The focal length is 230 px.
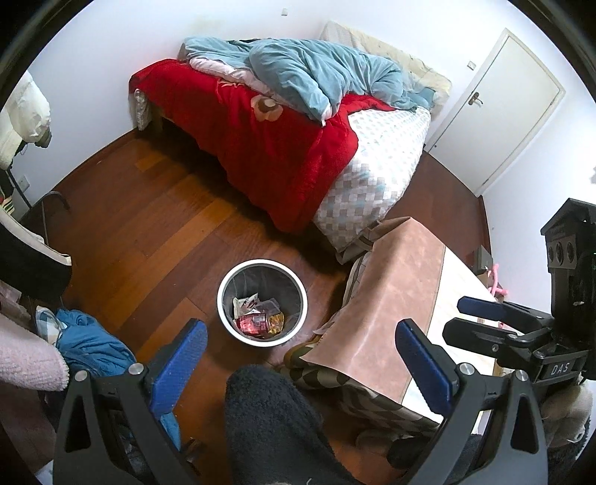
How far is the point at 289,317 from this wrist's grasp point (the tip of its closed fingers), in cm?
57.3

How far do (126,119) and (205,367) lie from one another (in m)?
1.46

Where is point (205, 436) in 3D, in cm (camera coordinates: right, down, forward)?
(-32.2, 61.9, 53.9)

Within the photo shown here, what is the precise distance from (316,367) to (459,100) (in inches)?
104.62

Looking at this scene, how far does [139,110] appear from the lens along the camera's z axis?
2.989ft

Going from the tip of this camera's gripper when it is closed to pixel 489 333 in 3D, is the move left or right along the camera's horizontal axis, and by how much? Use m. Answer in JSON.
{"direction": "right", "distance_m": 0.110}

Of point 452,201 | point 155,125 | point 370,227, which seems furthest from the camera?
point 452,201

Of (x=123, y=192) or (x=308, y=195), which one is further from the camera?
(x=123, y=192)

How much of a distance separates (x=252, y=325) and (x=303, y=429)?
16.46 inches

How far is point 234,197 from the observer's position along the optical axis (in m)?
1.05

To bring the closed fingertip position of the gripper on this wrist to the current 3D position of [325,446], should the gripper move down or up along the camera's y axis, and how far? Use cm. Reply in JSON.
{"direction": "down", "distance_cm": 31.4}

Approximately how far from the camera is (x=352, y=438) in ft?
2.17

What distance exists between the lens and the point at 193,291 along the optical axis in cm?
78.9

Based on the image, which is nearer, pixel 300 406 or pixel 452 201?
pixel 300 406

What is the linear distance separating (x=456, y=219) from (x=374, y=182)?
4.858 feet

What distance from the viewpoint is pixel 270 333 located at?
0.68 meters

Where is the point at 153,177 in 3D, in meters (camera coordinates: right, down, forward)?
(-0.774, -0.401, 0.976)

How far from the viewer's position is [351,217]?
2.456ft

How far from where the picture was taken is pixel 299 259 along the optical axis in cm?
99.1

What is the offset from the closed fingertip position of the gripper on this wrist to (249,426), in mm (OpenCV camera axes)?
(-80, 238, 147)

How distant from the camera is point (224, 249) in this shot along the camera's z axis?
913mm

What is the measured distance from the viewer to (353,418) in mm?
708

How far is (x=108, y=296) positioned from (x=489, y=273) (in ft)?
6.75

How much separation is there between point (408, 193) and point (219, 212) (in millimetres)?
1332

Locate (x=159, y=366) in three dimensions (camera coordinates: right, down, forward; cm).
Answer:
(-5.6, 4.5, 7.0)

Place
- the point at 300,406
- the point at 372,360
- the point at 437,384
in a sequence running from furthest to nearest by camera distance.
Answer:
the point at 372,360 → the point at 300,406 → the point at 437,384

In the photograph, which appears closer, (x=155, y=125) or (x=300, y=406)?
(x=300, y=406)
